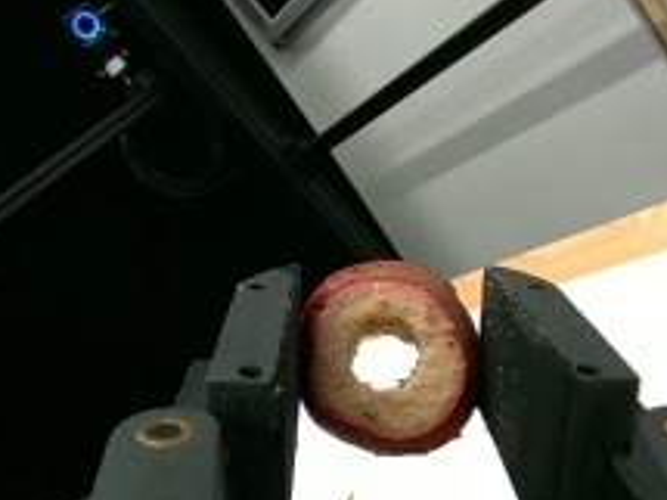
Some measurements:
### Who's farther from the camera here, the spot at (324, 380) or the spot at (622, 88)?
the spot at (622, 88)

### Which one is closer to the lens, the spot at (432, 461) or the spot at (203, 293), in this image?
the spot at (432, 461)

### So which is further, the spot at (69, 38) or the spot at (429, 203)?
the spot at (429, 203)

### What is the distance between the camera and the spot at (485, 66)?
1.53 m

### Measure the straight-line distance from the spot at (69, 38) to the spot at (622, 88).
1.18 m

